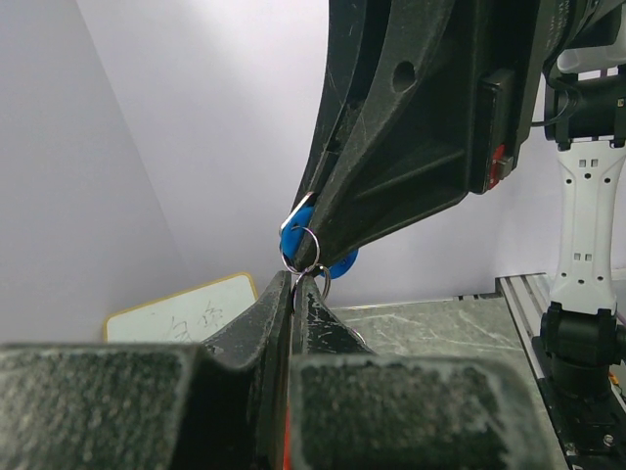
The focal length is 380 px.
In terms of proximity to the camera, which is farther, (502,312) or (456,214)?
(456,214)

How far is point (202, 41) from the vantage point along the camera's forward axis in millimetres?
707

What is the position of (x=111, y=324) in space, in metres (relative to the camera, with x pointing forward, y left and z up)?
(0.740, 0.391, -0.169)

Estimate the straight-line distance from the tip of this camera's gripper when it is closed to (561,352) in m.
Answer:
0.457

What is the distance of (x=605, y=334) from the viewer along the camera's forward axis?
0.427 metres

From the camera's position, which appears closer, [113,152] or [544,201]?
[544,201]

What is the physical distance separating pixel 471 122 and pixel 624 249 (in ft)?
2.546

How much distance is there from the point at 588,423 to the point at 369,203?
0.507 meters

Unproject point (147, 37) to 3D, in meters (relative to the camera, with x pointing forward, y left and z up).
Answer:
(0.725, 0.315, 0.383)

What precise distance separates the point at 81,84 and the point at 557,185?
89.9 cm

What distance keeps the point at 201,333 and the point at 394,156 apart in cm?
66.5

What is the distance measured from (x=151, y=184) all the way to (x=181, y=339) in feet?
1.196

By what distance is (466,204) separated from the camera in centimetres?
73.3

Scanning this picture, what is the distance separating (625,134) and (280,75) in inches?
20.87

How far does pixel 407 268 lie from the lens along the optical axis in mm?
821

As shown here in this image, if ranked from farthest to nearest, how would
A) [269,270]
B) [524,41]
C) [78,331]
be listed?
1. [269,270]
2. [78,331]
3. [524,41]

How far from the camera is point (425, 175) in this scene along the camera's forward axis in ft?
0.496

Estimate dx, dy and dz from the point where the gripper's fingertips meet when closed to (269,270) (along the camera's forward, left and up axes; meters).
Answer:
(0.752, 0.101, -0.058)

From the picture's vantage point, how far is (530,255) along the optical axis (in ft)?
2.461

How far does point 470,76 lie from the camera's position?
125mm

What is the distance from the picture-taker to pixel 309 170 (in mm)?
143

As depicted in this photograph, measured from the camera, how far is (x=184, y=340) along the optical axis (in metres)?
0.720

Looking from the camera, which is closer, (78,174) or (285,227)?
(285,227)

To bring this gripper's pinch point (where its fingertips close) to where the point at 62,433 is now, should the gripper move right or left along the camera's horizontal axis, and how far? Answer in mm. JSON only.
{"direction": "left", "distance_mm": 21}

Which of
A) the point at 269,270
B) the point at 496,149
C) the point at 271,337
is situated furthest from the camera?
the point at 269,270

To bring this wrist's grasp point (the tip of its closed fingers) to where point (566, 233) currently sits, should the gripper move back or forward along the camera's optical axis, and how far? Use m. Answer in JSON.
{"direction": "forward", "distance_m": 0.286}

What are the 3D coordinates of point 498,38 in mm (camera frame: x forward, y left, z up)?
(124, -61, 65)
